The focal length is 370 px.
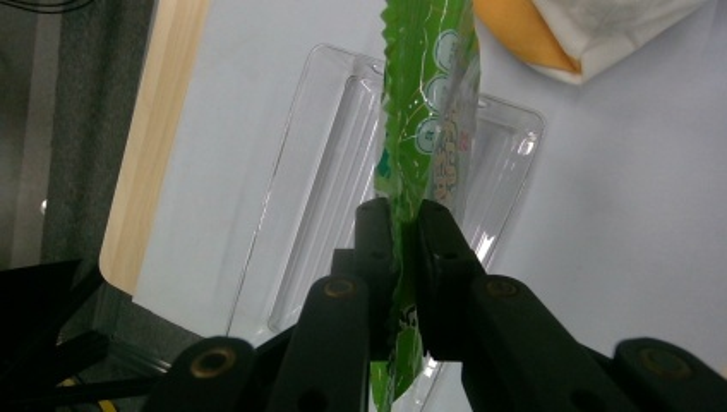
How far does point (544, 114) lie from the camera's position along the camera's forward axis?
0.29 metres

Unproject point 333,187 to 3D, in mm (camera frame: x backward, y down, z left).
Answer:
(-327, -16, 27)

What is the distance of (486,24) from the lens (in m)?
0.29

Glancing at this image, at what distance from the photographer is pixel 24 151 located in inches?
49.60

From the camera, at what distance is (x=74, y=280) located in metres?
1.19

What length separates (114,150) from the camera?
118.1cm

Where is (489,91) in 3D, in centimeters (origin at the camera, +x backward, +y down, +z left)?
(-29.4, -9.1, -9.9)

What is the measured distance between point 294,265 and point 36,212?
1425 mm

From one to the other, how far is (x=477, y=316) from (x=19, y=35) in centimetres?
171.6

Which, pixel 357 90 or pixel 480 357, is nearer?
pixel 480 357

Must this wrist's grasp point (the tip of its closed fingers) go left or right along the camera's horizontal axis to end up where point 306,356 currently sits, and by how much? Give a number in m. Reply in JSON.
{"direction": "left", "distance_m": 0.018}

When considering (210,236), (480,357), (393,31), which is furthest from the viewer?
(210,236)

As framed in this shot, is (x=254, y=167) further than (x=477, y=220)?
Yes

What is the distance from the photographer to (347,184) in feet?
1.06

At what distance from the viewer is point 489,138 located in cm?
29.6

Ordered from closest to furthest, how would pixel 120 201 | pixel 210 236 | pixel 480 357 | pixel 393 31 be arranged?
pixel 480 357 → pixel 393 31 → pixel 210 236 → pixel 120 201

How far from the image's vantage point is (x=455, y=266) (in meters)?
0.08

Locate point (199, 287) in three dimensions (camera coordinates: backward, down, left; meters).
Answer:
(-0.373, 0.082, 0.165)

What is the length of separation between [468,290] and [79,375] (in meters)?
1.81

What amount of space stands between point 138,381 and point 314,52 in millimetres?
1234

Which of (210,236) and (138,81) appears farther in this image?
(138,81)

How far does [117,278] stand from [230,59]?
0.29m

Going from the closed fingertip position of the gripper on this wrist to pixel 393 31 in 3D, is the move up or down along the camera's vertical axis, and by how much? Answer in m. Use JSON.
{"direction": "up", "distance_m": 0.051}

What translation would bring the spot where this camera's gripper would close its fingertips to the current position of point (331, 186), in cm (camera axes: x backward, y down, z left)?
(-21.3, -2.5, 3.8)

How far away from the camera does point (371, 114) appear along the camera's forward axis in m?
0.31

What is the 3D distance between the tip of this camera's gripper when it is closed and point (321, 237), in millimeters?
226

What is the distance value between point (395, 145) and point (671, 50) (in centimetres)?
28.6
